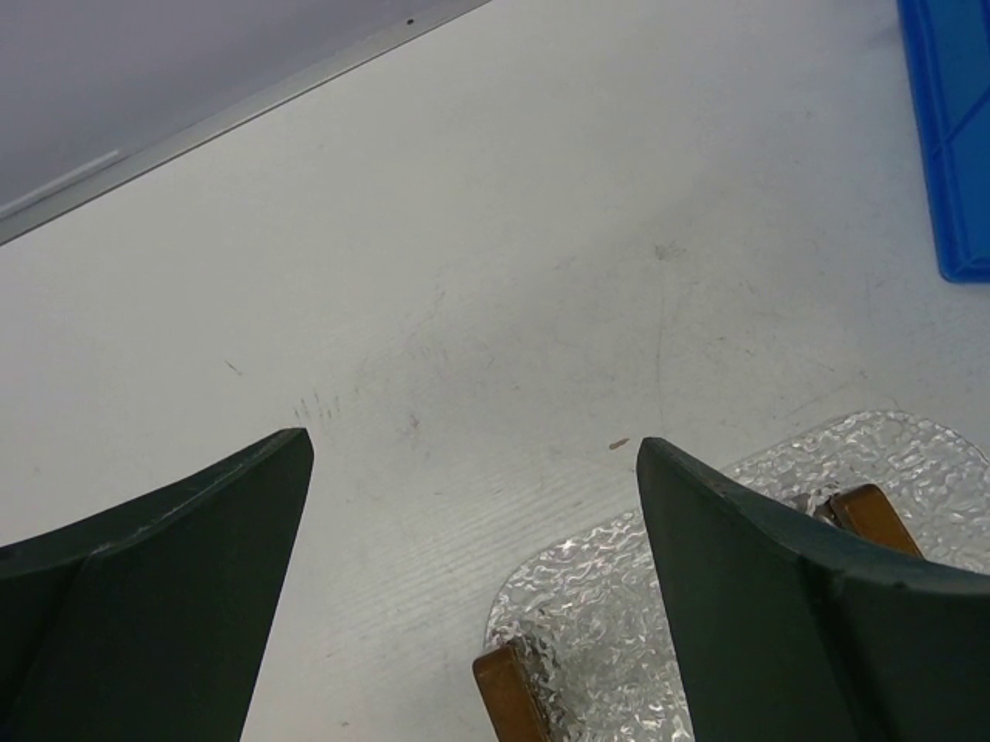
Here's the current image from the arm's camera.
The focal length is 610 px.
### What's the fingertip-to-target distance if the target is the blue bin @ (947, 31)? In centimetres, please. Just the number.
42.0

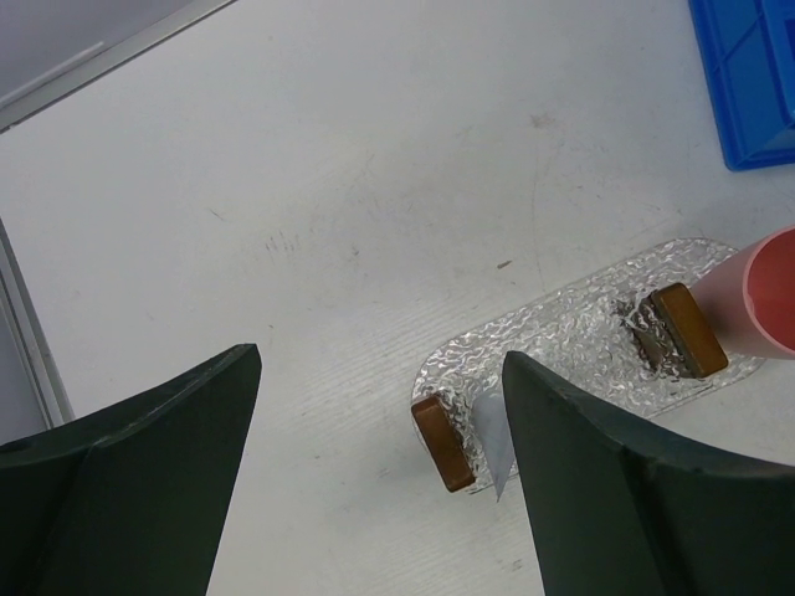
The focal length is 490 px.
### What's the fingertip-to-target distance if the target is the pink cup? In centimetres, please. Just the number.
23.8

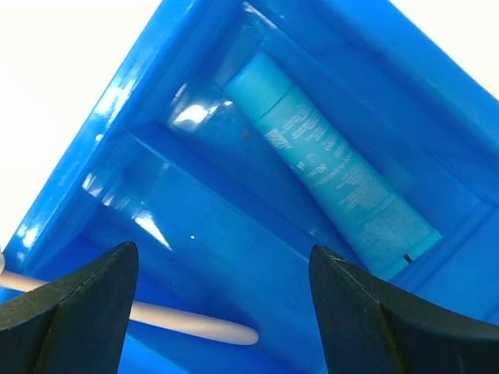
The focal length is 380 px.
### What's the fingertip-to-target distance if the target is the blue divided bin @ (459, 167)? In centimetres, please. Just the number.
13.1

